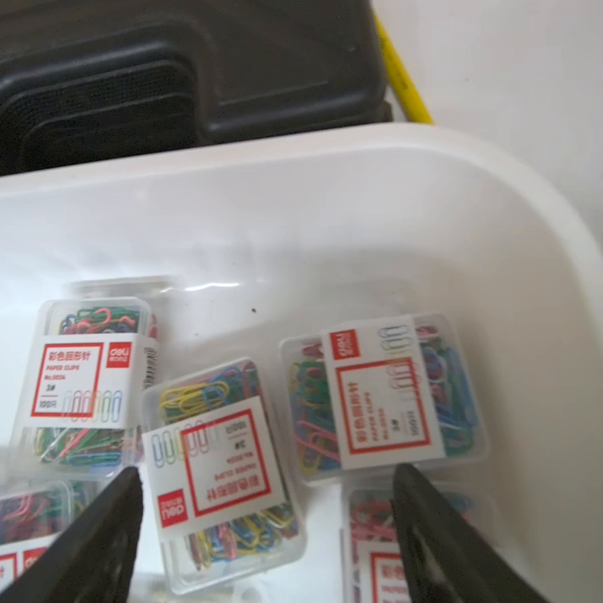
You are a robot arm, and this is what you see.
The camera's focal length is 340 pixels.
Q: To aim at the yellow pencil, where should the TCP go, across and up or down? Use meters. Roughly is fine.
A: right by 0.07 / up by 0.10
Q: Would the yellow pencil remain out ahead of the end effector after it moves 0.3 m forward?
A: No
